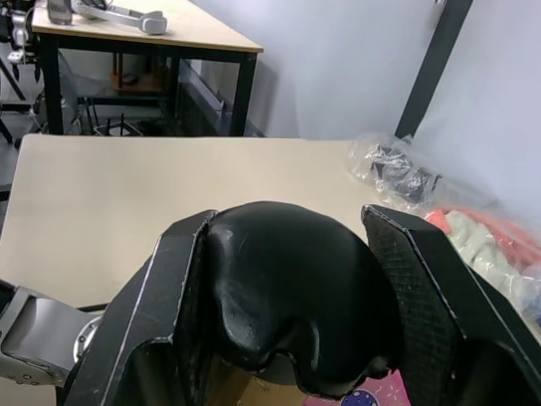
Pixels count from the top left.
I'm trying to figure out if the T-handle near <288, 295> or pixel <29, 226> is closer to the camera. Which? The T-handle near <288, 295>.
